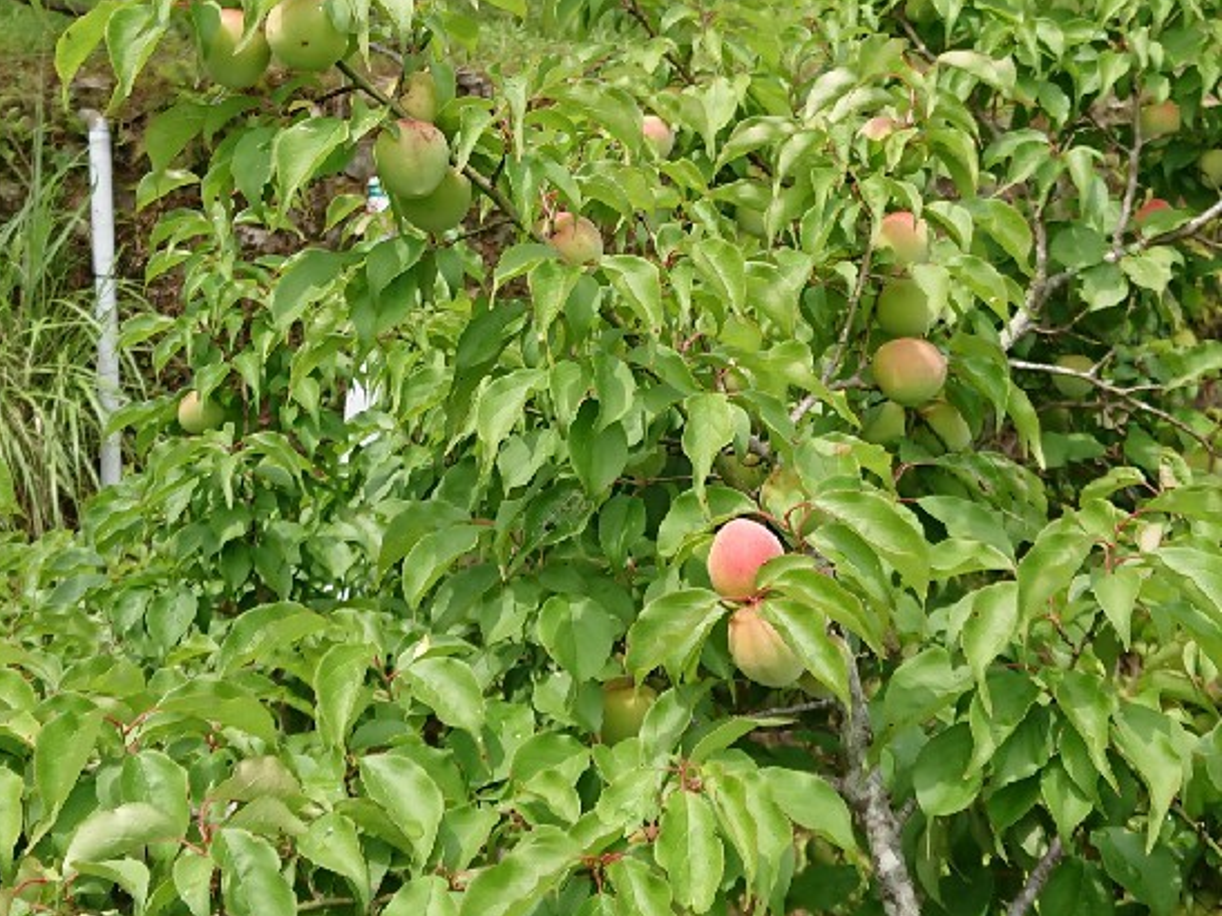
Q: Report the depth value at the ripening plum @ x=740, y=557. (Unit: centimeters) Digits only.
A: 146.9
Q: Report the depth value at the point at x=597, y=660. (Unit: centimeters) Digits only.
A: 159.9
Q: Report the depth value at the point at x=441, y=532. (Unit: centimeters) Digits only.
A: 164.0
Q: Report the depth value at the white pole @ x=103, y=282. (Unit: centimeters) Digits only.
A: 370.7
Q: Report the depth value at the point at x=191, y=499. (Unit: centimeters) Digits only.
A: 212.2
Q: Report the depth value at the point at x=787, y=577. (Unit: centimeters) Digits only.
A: 142.5
